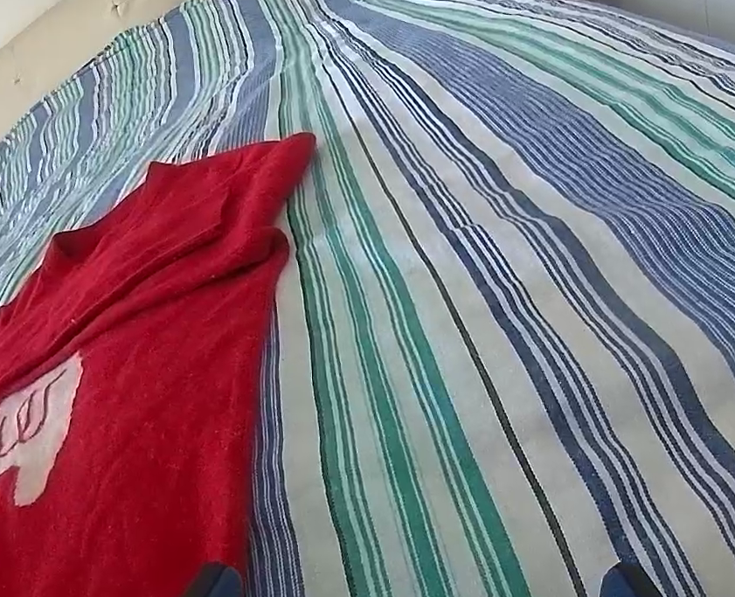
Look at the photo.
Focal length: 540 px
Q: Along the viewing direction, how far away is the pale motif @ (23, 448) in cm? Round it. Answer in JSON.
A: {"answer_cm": 27}
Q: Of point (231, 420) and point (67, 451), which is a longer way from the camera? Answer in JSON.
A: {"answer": "point (67, 451)"}
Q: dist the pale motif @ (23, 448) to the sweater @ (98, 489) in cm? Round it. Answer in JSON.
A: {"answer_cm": 10}
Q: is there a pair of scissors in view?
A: No, no scissors in view.
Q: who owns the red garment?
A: Can't tell from a photo.
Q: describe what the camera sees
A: A rumpled red garment with a pale motif lies on a fabric striped in blue, green and cream, with the dark tips of what looks like a gripper at the bottom edge.
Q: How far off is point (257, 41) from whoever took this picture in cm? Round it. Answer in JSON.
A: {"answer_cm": 115}
